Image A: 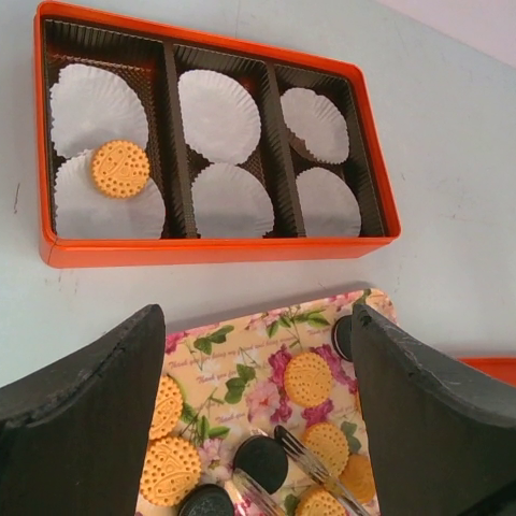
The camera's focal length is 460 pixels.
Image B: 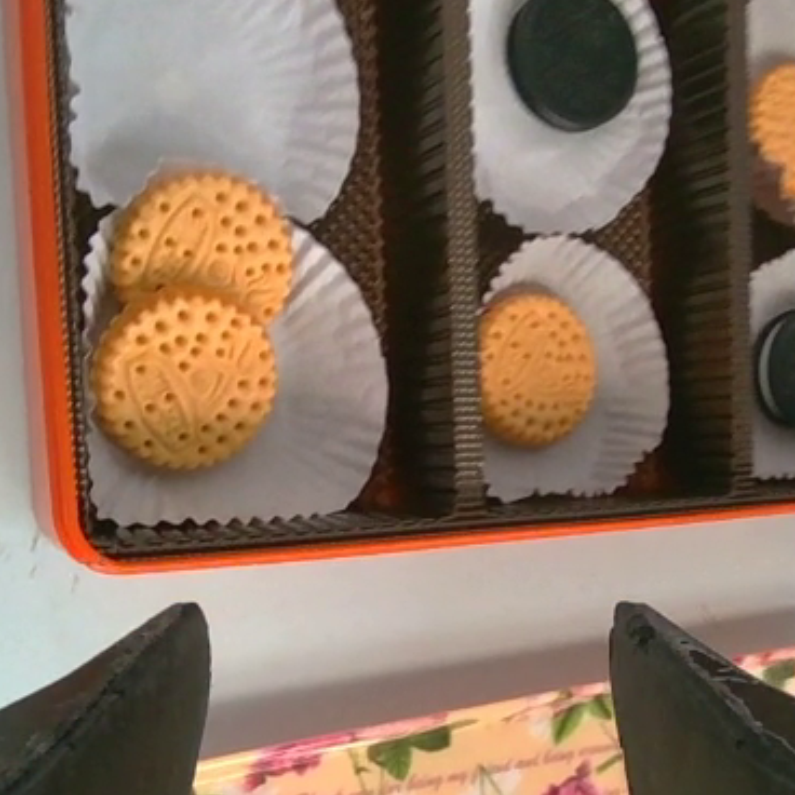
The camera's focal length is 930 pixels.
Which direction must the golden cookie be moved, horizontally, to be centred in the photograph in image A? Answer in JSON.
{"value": "right"}
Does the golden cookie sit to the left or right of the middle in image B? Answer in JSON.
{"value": "left"}
